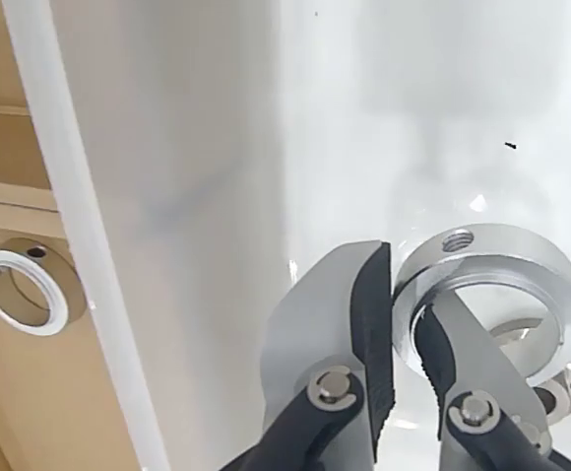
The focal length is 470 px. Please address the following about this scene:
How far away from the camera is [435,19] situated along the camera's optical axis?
0.16 meters

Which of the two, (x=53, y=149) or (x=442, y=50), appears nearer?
(x=53, y=149)

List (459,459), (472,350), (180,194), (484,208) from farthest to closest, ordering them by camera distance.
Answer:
(484,208) > (180,194) > (472,350) > (459,459)

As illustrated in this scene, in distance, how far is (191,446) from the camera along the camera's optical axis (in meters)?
0.17

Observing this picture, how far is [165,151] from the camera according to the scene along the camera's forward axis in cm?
14.0

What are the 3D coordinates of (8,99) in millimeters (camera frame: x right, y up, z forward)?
(-115, 56, 231)

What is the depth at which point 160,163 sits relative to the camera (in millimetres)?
139

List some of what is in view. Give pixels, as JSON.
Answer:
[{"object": "silver metal ring", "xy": [500, 254]}]

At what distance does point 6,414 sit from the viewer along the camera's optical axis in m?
0.34

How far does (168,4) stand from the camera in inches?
5.25

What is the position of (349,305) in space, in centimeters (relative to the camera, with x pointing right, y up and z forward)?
(1.3, -1.5, 9.9)

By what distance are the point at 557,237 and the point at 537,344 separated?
0.218 feet

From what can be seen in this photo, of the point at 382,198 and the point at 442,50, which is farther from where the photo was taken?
the point at 382,198

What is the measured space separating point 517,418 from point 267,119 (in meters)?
0.14

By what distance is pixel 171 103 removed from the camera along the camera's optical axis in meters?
0.14

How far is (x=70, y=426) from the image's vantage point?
323 mm

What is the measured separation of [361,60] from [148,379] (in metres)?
0.12

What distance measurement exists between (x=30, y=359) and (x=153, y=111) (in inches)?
9.18
